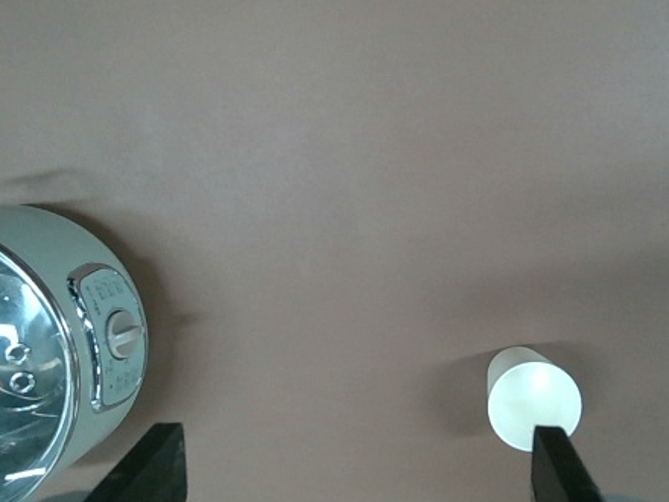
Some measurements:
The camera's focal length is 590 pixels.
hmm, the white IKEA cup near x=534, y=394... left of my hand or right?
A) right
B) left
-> A) right
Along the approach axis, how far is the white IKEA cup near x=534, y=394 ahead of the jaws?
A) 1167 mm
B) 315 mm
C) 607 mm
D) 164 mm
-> B) 315 mm
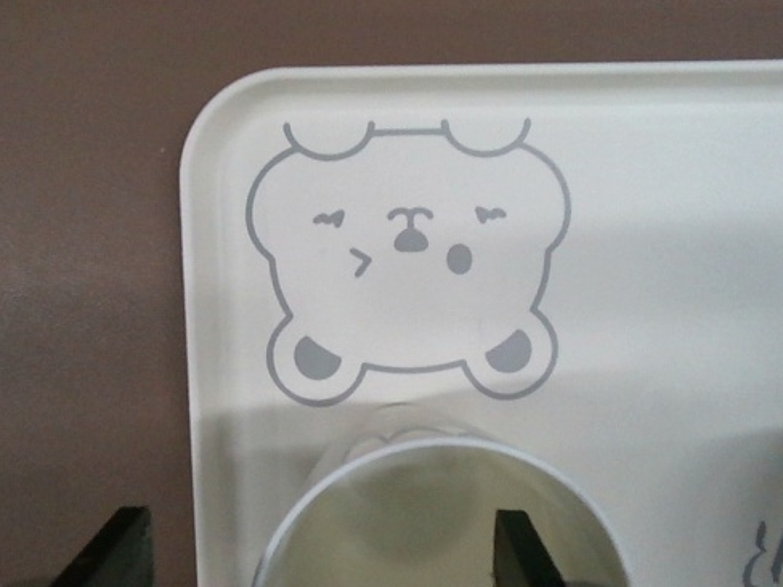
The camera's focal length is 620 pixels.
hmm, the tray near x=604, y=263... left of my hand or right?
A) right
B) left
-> A) right
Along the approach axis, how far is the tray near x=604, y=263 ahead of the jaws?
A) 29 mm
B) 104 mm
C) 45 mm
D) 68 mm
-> C) 45 mm
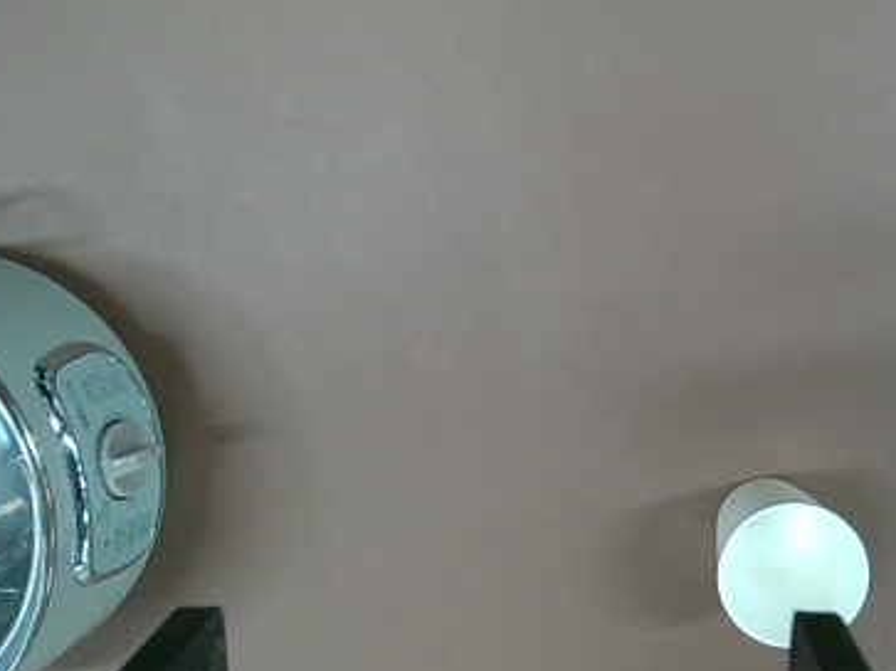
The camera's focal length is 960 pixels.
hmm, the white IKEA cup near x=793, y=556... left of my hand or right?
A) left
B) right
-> B) right
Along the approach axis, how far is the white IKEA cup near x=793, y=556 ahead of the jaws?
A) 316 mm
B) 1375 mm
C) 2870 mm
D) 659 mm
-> A) 316 mm
